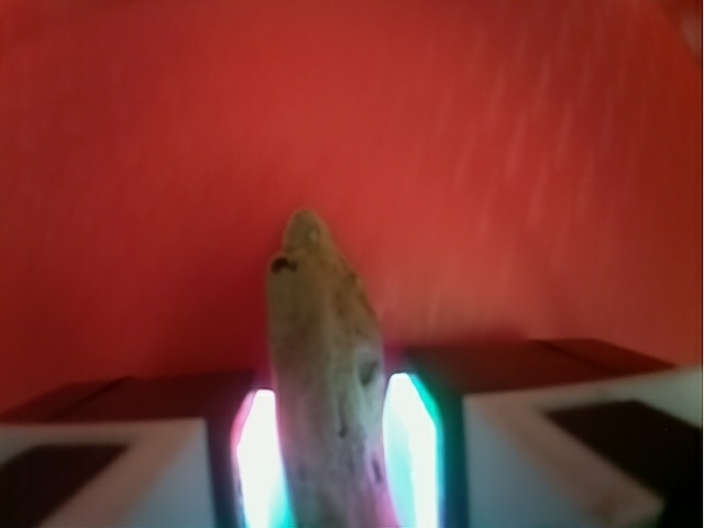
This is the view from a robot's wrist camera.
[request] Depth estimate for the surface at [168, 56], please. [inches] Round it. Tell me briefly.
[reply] 3 inches or so.
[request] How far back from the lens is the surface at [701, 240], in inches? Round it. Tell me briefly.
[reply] Around 3 inches.
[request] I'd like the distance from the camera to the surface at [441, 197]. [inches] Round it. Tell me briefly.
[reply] 3 inches, roughly.
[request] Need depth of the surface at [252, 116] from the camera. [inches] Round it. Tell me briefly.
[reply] 3 inches or so.
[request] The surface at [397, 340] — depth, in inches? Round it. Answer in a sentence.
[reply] The surface at [397, 340] sits about 3 inches away.
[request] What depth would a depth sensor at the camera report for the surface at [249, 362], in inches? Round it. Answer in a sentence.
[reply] I'd say 3 inches.
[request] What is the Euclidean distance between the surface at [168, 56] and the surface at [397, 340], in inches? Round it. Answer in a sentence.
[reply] The distance is about 3 inches.
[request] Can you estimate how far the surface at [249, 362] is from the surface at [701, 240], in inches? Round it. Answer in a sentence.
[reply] I'd say 4 inches.
